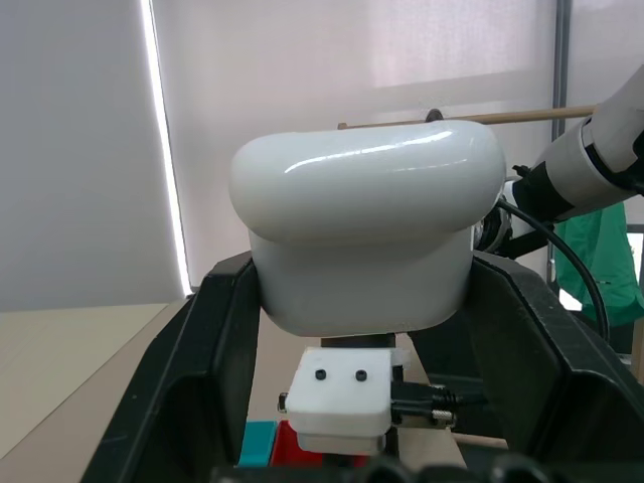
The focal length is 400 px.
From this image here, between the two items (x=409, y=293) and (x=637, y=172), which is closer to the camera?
(x=409, y=293)

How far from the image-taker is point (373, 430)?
6.93 inches

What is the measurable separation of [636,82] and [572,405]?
0.921ft

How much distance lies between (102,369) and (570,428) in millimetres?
515

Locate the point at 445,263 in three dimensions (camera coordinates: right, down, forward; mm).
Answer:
(27, 4, 86)

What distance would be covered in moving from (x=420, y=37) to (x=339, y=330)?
107.7cm

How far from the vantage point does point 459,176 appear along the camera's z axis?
7.2 cm

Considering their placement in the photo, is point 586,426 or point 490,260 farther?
point 490,260

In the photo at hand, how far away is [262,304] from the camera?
0.319 ft

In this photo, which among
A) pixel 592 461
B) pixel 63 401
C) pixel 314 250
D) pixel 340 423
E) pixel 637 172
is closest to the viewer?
pixel 592 461

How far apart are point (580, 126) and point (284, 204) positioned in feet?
1.01

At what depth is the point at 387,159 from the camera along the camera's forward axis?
0.07 m

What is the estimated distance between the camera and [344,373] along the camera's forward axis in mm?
189

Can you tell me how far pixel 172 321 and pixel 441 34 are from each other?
111.8 cm

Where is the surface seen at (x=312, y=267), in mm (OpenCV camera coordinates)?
(-2, 5, 88)

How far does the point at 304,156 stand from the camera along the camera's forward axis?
75 millimetres

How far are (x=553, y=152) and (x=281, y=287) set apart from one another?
30.2cm

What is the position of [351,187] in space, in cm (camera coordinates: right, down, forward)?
(0.5, -1.0, 7.3)

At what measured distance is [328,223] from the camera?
75 millimetres

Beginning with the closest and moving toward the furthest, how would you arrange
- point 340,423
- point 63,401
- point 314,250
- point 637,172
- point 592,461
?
1. point 592,461
2. point 314,250
3. point 340,423
4. point 637,172
5. point 63,401

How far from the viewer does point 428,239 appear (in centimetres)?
8.4

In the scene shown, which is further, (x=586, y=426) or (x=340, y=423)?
(x=340, y=423)

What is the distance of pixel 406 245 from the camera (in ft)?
0.28
